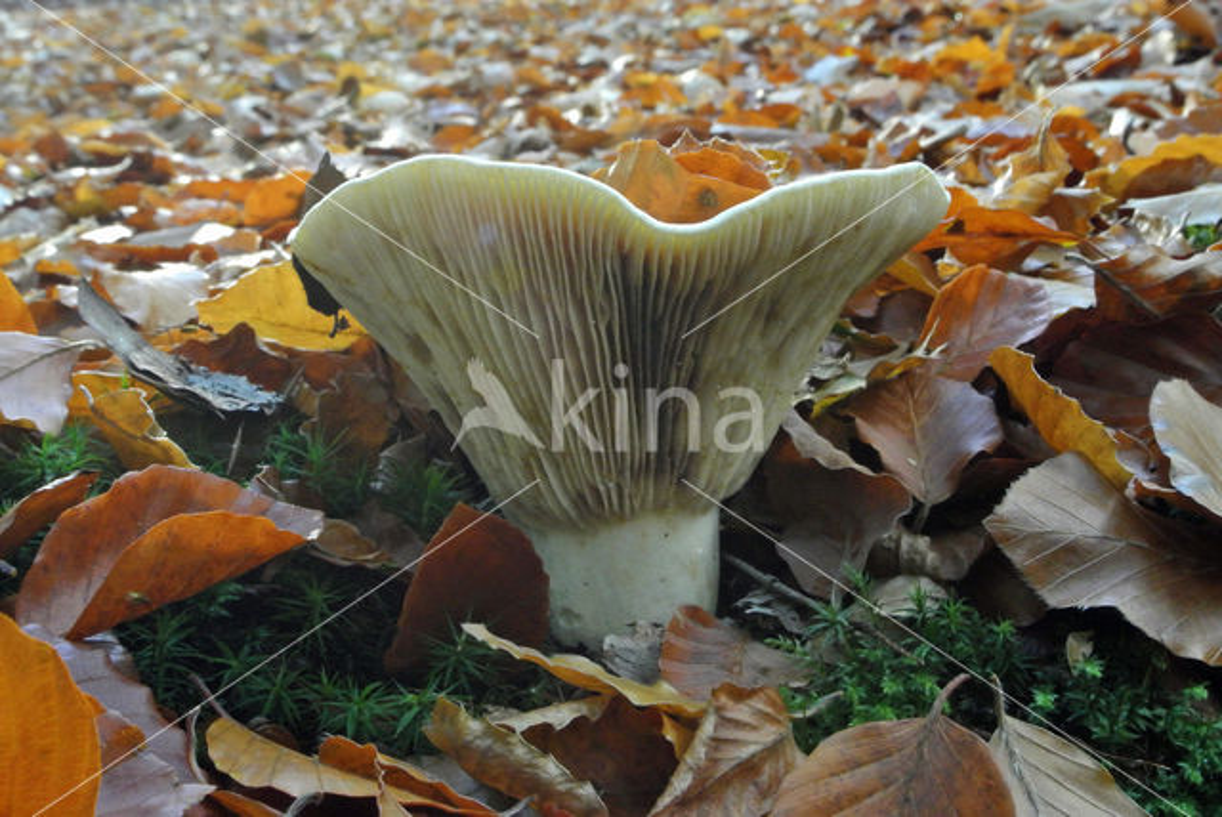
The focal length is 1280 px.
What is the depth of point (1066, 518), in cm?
25.9
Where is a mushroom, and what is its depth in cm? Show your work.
Location: (608, 346)
Endpoints: (298, 260), (802, 369)
Size in pixels = sqrt((802 - 298)**2 + (369 - 260)**2) = 516 px
Real size ~ 10.4 cm
Distance from the camera = focal length * real size / size in pixels = 1280 * 10.4 / 516 = 25.8 cm
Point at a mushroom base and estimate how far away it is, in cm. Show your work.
Location: (629, 571)
Endpoints: (552, 592), (716, 548)
Size in pixels = sqrt((716 - 552)**2 + (592 - 548)**2) = 170 px
Real size ~ 3.9 cm
Distance from the camera = focal length * real size / size in pixels = 1280 * 3.9 / 170 = 29.4 cm
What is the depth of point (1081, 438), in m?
0.266
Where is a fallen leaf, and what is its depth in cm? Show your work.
Location: (151, 546)
Endpoints: (18, 596), (316, 512)
Size in pixels = sqrt((316 - 18)**2 + (596 - 512)**2) = 310 px
Real size ~ 6.1 cm
Distance from the camera = focal length * real size / size in pixels = 1280 * 6.1 / 310 = 25.2 cm
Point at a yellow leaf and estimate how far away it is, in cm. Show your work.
Location: (275, 312)
Endpoints: (199, 302), (363, 335)
Size in pixels = sqrt((363 - 199)**2 + (335 - 302)**2) = 167 px
Real size ~ 4.4 cm
Distance from the camera = focal length * real size / size in pixels = 1280 * 4.4 / 167 = 33.7 cm
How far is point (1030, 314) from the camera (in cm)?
30.3
